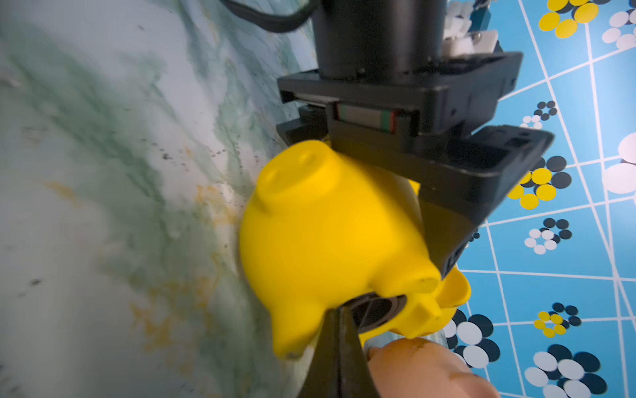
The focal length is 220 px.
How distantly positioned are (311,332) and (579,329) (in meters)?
0.699

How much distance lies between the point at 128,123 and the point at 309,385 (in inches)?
4.97

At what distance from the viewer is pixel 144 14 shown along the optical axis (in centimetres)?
12.2

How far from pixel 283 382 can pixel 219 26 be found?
240 millimetres

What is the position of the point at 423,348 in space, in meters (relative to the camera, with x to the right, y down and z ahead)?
(0.074, 0.113, 0.176)

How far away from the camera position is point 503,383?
1.808 ft

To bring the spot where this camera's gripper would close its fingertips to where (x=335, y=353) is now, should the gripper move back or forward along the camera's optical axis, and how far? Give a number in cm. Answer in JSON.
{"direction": "back", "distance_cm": 2.5}

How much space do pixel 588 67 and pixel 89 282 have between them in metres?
0.727

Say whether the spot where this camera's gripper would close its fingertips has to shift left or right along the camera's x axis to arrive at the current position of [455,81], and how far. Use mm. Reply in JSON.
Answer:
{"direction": "right", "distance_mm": 35}

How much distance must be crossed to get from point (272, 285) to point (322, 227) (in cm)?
3.1

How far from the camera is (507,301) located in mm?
529

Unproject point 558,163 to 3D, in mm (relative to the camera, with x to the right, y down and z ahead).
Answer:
(475, -60, 462)

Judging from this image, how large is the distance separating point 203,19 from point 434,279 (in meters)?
0.209

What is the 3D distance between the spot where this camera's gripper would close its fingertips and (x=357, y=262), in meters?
0.033

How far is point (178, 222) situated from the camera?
11.1cm

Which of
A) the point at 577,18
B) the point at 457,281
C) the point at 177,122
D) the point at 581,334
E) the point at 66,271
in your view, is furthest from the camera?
the point at 581,334

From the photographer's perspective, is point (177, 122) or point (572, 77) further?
point (572, 77)

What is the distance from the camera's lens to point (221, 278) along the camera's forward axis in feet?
0.403

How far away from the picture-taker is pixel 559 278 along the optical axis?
0.479 meters

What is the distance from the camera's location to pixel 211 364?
0.108m

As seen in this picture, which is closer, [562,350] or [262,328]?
[262,328]

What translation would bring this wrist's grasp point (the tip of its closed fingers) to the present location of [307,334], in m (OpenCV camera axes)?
(-0.010, 0.000, -0.009)

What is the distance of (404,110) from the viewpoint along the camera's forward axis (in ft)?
0.223

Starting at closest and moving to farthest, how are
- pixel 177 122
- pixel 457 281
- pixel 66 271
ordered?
pixel 66 271 < pixel 177 122 < pixel 457 281

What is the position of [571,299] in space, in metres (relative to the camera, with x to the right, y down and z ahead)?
(0.516, 0.211, 0.473)

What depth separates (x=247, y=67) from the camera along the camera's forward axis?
0.616 feet

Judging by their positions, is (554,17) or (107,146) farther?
(554,17)
